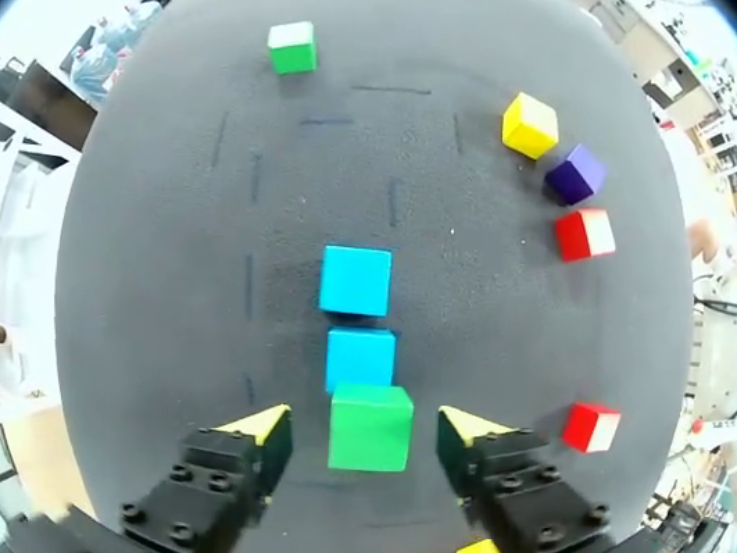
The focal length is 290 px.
> If I'm looking through this camera, how far away is the stacked green cube at (372, 428) (cm)? Say it as you would aloud.
ten centimetres
> Depth-wise, how much farther is the point at (157, 245) than the point at (332, 374) (cm)? Say it as you would aloud.
three centimetres
> What's the depth of the point at (533, 164) in this frame (cm)? Say it as you would aloud.
eighteen centimetres
> Checking: how far is the point at (393, 302) from my camera right now (cm)? Say it as you would aloud.
sixteen centimetres
> So how far away from us is the point at (546, 256) in this picture (cm)? Say it as you would aloud.
seventeen centimetres
> depth of the point at (515, 218)
(Unit: cm) Say it as you would aloud.
seventeen centimetres
